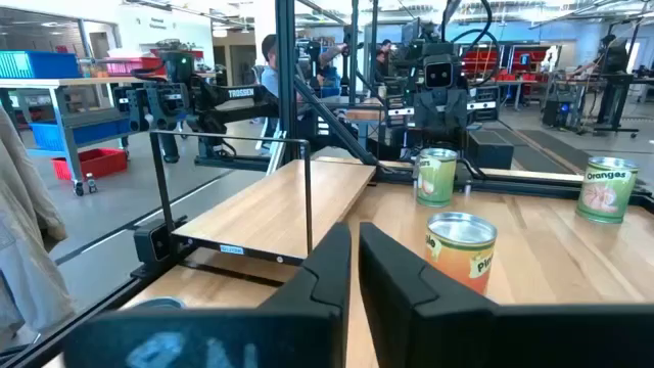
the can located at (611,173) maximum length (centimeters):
11
